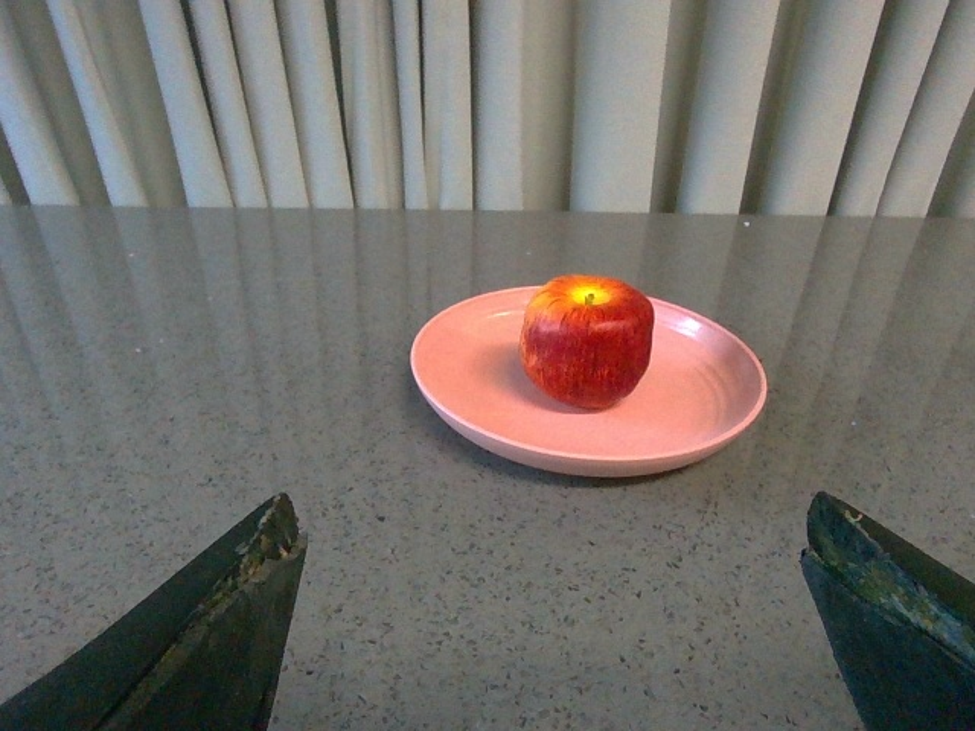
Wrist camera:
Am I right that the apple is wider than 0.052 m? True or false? true
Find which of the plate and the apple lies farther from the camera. the plate
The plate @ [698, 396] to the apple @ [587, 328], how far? 0.09 m
